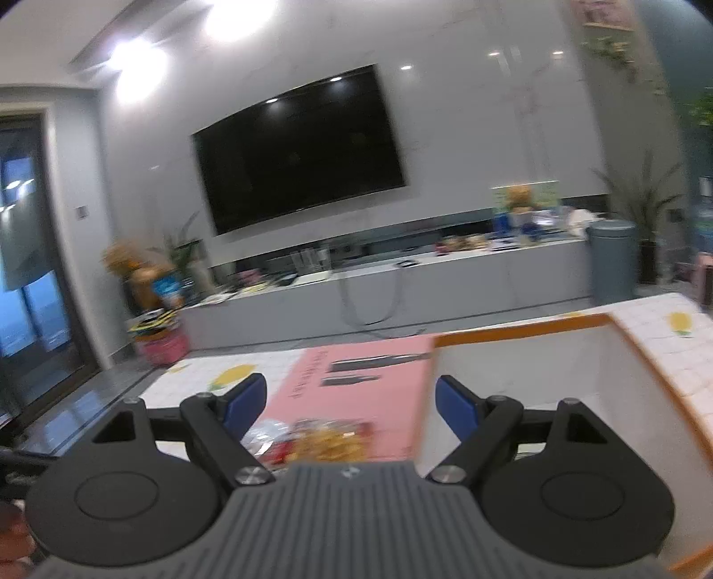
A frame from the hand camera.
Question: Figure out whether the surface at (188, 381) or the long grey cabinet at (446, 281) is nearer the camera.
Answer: the surface at (188, 381)

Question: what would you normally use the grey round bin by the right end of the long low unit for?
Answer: holding rubbish

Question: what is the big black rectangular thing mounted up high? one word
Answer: tv

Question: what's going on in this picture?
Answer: a gripper's two dark jaws with blue tips are held over a table with a pink mat, some packets and an open box, in a living room with a screen on the wall.

